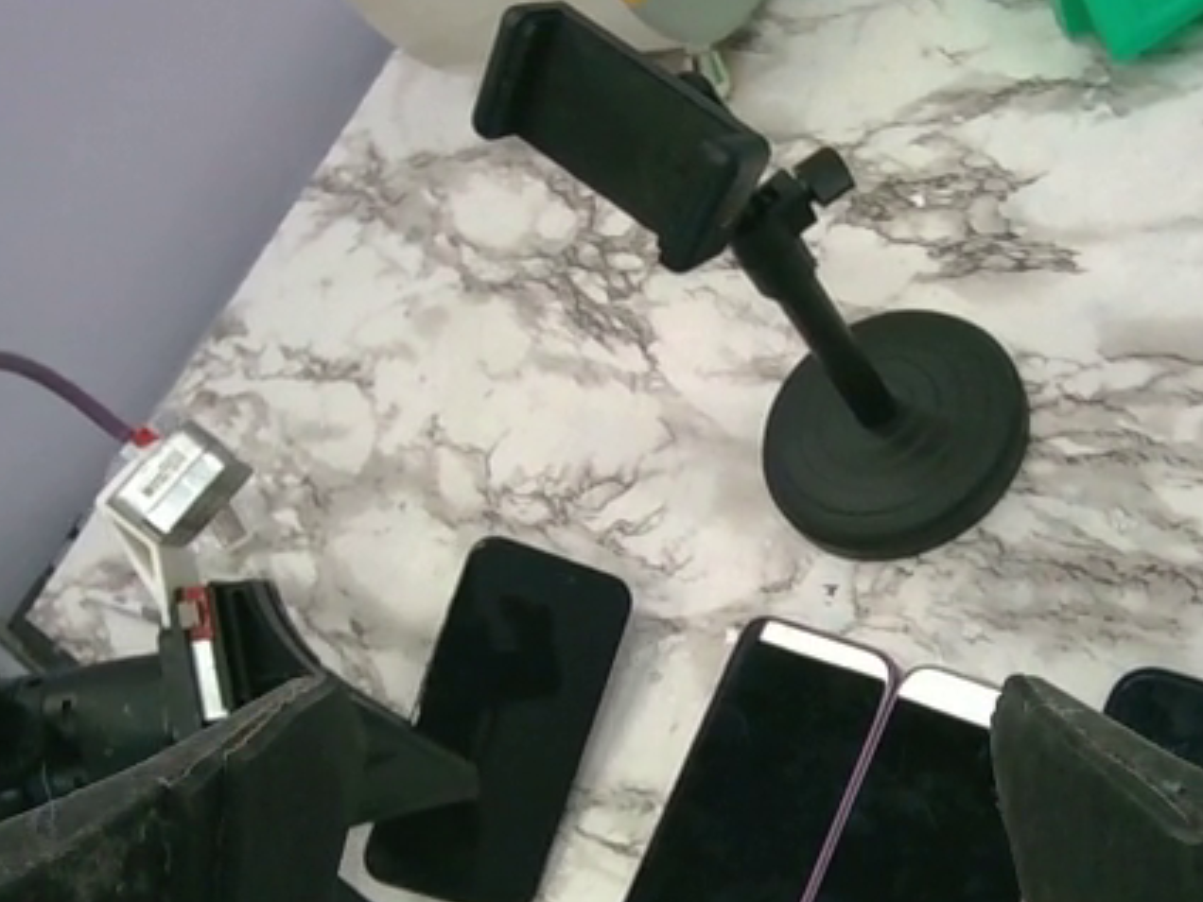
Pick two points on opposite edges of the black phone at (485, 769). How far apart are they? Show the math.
Real span ≈ 15.1 cm
Endpoints: (442, 901), (557, 556)
Span in pixels = sqrt((557 - 442)^2 + (901 - 556)^2) = 364 px
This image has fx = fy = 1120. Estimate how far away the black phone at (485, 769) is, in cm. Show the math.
Distance = focal length * real span / span in pixels = 1120 * 15.1 / 364 = 46.5 cm
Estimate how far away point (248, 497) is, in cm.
65.4
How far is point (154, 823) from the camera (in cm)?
9.6
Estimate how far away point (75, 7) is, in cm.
67.6
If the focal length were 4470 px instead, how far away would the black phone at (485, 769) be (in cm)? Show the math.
Distance = focal length * real span / span in pixels = 4470 * 15.1 / 364 = 185.4 cm
